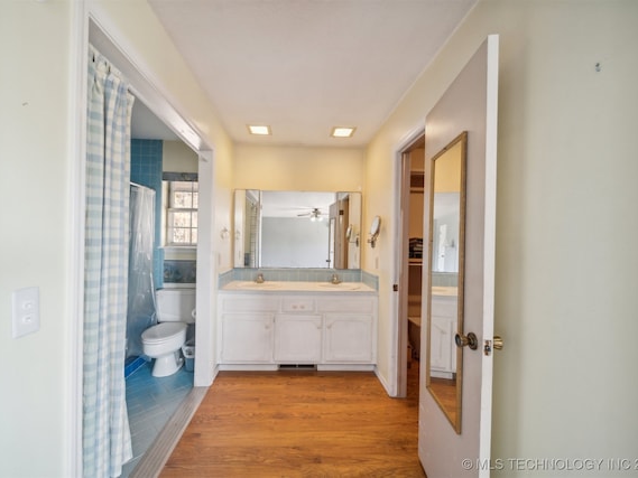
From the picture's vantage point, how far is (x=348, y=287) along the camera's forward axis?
119 inches

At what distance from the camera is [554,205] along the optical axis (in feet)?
3.01

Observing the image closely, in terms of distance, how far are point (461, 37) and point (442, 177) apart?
29.6 inches

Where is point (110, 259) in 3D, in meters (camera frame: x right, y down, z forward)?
(-0.89, 0.09, 1.13)

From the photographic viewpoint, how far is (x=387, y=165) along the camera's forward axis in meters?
2.54

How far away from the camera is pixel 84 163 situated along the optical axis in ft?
2.97

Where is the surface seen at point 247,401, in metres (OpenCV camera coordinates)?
(-0.59, 1.32, 2.20)

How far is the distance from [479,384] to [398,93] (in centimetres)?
201

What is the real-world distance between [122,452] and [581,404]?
179 centimetres

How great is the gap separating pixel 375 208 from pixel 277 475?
2.28 meters

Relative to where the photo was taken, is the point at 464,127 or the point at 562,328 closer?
the point at 562,328

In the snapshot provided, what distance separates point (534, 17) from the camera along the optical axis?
988mm

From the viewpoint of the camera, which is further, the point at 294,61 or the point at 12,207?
the point at 294,61

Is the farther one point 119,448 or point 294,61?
point 294,61

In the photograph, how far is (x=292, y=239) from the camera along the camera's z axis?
330cm

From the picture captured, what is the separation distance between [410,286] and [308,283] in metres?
1.37

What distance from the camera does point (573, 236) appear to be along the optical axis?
87cm

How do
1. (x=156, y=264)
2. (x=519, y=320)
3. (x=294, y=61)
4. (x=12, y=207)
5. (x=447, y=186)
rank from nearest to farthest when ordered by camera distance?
(x=12, y=207) → (x=519, y=320) → (x=447, y=186) → (x=294, y=61) → (x=156, y=264)

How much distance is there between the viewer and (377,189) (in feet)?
9.26

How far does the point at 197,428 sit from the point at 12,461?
132cm

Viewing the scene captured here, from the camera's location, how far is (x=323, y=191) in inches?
130

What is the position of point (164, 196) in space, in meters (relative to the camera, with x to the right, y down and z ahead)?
(-1.85, -0.51, 3.17)

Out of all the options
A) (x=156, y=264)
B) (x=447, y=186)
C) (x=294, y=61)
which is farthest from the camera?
(x=156, y=264)
